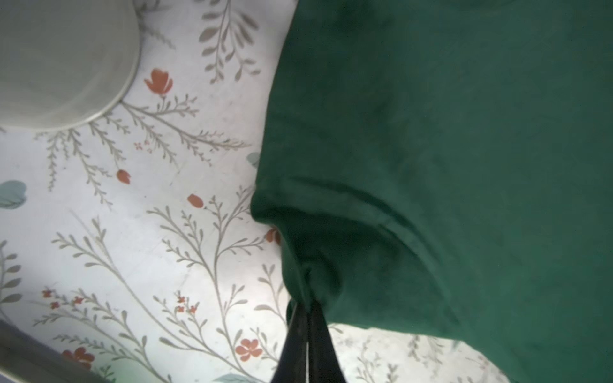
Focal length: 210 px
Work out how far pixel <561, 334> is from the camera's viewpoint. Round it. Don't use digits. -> Nineteen centimetres.
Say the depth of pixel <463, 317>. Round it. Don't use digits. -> Seventeen centimetres.
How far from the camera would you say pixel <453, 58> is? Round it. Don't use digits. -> Thirteen centimetres.
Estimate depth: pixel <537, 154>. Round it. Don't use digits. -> Fifteen centimetres.
